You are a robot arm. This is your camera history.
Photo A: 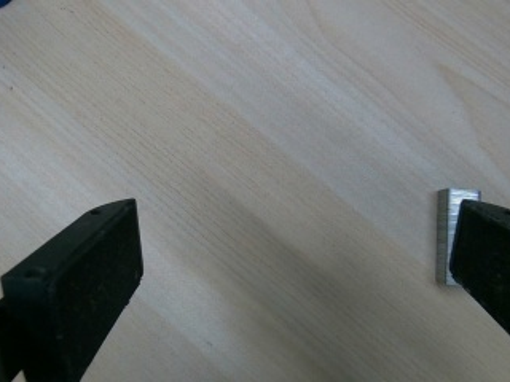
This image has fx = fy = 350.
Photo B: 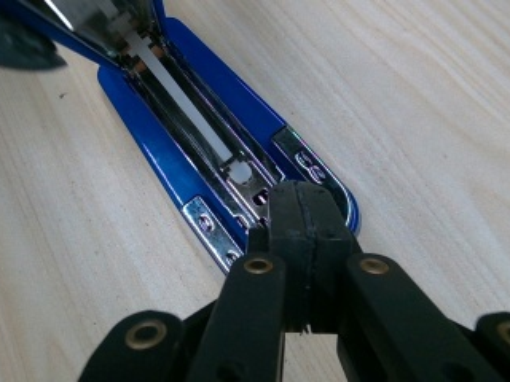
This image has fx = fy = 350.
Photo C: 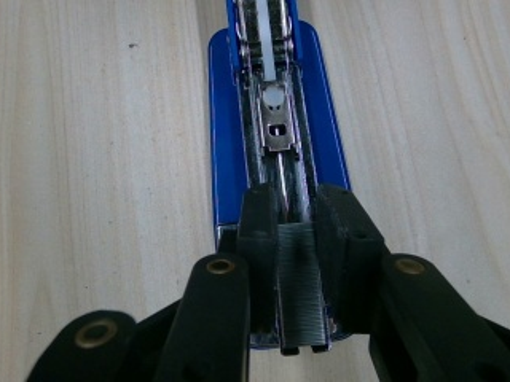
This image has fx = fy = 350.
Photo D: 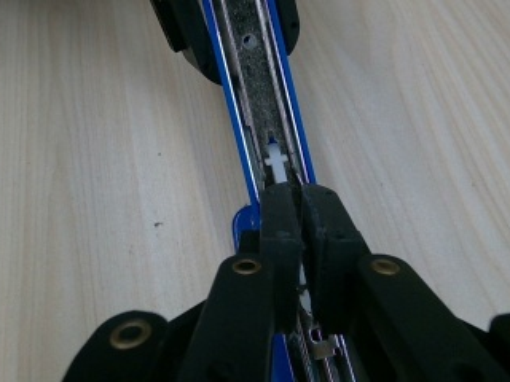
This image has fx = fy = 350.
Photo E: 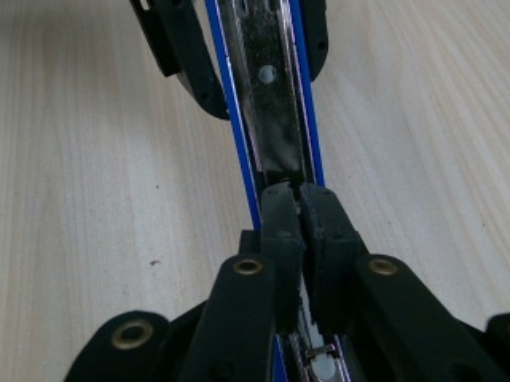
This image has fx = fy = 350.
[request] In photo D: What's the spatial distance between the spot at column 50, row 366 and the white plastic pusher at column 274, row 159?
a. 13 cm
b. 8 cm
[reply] a. 13 cm
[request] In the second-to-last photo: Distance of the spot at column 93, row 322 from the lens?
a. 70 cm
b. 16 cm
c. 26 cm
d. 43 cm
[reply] b. 16 cm
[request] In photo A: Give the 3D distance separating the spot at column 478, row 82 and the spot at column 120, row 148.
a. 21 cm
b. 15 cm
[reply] b. 15 cm
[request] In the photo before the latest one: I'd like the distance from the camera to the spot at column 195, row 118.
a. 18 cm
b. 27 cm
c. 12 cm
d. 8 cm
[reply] a. 18 cm
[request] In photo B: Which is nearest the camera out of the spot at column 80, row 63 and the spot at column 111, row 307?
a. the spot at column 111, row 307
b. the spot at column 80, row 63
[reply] a. the spot at column 111, row 307
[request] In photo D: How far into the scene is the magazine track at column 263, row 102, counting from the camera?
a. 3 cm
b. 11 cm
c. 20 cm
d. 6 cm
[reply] b. 11 cm
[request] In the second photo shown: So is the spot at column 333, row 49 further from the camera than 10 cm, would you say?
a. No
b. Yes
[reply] b. Yes
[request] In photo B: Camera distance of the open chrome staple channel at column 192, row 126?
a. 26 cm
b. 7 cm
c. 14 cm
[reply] c. 14 cm
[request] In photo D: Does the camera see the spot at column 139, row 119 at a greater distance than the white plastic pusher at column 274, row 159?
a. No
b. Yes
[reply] b. Yes
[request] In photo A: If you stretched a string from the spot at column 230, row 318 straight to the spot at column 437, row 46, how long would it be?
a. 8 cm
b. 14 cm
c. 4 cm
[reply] b. 14 cm
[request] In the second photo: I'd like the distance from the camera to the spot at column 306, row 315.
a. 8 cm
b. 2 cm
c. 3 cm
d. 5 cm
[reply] a. 8 cm
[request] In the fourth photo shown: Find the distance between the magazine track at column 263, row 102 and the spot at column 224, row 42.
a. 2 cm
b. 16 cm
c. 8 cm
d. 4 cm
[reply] a. 2 cm
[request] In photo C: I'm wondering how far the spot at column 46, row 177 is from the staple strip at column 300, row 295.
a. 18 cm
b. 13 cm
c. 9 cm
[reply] b. 13 cm
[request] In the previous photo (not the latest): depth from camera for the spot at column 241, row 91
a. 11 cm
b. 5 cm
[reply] a. 11 cm
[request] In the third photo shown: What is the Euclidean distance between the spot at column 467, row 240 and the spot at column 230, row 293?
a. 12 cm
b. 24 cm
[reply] a. 12 cm
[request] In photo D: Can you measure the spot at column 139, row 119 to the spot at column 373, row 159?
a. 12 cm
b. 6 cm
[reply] a. 12 cm
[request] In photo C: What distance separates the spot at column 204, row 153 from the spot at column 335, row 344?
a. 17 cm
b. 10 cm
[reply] b. 10 cm
